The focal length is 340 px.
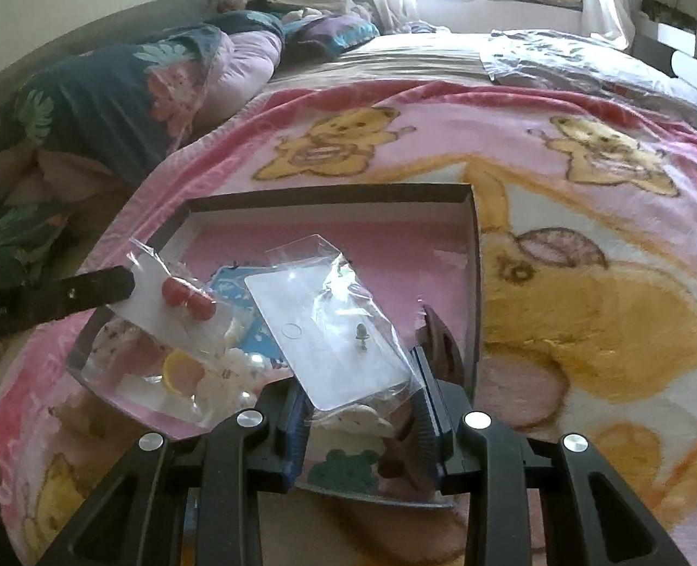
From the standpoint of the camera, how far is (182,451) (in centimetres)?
7.1

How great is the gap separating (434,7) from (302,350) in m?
2.79

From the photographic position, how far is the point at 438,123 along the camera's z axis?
415 mm

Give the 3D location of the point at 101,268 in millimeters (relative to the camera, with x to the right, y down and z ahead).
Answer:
(-340, -17, 365)

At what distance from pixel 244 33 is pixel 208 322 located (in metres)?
0.98

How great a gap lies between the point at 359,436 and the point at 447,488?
0.11m

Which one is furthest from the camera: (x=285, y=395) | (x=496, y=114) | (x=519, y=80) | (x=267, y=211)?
(x=519, y=80)

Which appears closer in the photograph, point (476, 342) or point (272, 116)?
point (476, 342)

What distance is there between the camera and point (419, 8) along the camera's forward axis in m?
1.86

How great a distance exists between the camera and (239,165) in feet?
1.48

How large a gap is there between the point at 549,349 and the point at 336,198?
0.21 metres

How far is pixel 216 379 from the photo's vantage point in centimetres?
18.3

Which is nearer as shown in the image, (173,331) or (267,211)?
(173,331)

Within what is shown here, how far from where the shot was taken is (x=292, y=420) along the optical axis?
82mm

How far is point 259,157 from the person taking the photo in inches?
17.94

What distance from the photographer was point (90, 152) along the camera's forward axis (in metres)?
0.37

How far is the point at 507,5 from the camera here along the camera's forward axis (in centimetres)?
159.7

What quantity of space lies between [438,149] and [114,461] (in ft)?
1.46

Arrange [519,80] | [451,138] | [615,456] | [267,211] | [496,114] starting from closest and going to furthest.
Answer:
[615,456]
[267,211]
[451,138]
[496,114]
[519,80]

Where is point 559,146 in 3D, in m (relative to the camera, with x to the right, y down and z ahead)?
(0.261, -0.168, 0.328)

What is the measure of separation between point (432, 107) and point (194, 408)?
0.50 metres

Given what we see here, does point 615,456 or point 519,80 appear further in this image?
point 519,80

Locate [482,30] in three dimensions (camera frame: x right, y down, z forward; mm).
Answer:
(993, -1901, 1824)
